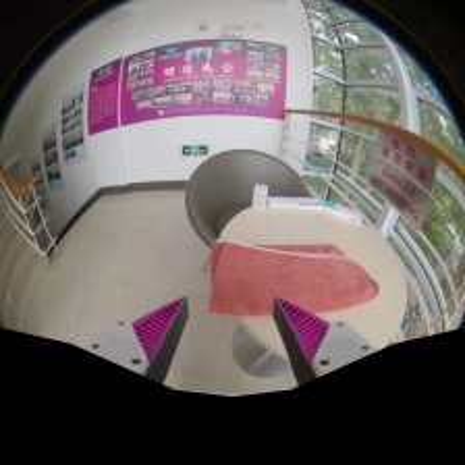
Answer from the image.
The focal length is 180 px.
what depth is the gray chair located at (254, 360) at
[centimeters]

81 centimeters.

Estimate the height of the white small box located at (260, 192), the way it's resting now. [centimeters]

8 centimeters.

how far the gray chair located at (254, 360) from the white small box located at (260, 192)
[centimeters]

87 centimeters.

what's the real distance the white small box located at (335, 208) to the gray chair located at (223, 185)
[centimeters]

74 centimeters.

